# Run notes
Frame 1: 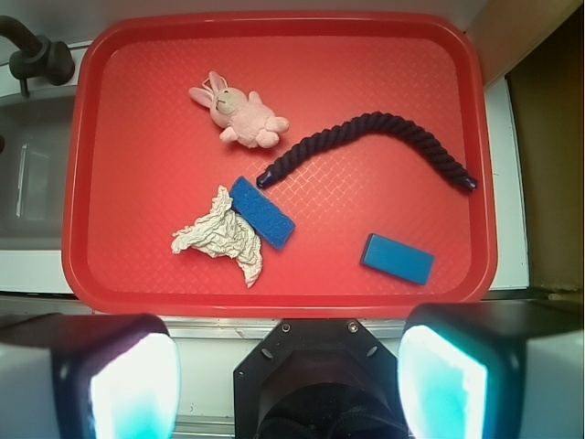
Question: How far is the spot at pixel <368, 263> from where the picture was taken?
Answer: roughly 27.9 centimetres

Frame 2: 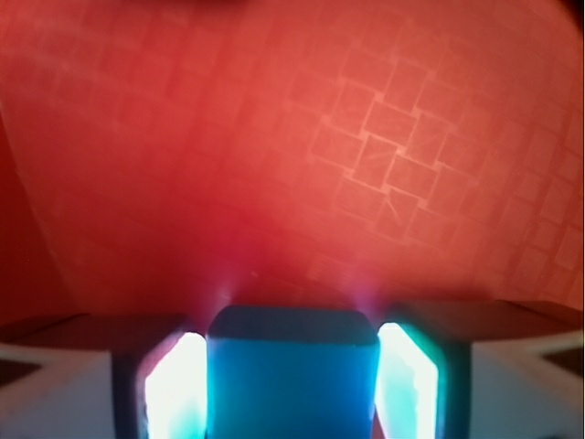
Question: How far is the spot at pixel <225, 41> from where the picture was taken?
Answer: roughly 6.3 centimetres

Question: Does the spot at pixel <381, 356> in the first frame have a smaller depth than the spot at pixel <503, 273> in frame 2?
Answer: no

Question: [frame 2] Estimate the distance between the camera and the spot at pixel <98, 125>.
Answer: roughly 6.6 centimetres

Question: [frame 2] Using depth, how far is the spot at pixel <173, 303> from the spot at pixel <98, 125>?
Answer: roughly 4.5 centimetres

